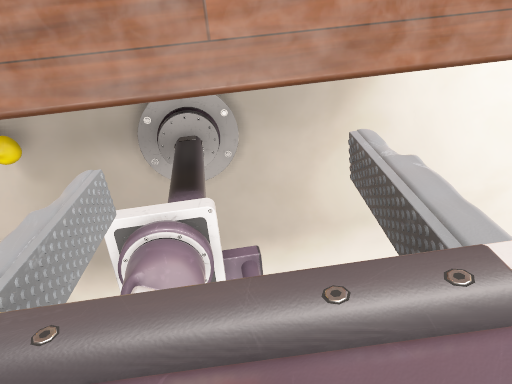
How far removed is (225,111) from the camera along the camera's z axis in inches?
56.09

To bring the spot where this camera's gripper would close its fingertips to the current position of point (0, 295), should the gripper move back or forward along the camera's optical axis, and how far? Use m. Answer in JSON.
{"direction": "back", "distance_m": 0.081}

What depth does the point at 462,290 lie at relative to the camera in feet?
0.213

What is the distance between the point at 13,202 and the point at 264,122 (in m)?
0.988

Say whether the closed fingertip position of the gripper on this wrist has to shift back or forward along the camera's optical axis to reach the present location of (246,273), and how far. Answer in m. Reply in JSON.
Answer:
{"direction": "forward", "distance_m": 0.402}

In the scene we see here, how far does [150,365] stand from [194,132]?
53.49 inches

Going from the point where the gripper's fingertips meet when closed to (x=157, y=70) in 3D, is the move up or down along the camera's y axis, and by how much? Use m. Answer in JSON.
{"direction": "up", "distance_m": 0.168}

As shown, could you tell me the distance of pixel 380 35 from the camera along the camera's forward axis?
23.91 inches

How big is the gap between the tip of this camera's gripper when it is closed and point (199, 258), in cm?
35.9

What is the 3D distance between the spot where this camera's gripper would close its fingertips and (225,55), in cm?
44.8

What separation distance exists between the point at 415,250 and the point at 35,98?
60.6cm

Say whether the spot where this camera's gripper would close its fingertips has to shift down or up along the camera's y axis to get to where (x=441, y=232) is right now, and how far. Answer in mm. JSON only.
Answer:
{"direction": "down", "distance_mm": 18}

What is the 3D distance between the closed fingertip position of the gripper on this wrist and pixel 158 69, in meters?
0.452

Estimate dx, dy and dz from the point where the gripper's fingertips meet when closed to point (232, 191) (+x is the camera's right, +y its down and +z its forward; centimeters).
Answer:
(-8.2, 0.6, 143.4)

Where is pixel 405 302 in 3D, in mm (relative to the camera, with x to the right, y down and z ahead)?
(24, 18, 64)

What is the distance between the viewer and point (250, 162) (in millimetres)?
1577

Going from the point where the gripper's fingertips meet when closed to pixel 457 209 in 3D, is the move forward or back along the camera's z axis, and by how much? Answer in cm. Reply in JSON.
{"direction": "back", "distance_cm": 7.9}

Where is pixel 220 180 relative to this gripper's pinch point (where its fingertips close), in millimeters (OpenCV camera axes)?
(-127, -37, 1407)

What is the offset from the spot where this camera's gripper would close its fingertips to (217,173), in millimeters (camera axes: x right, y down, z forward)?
(-133, -62, 1343)

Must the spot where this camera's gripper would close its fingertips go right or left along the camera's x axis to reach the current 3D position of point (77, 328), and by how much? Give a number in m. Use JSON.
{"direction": "left", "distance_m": 0.019}
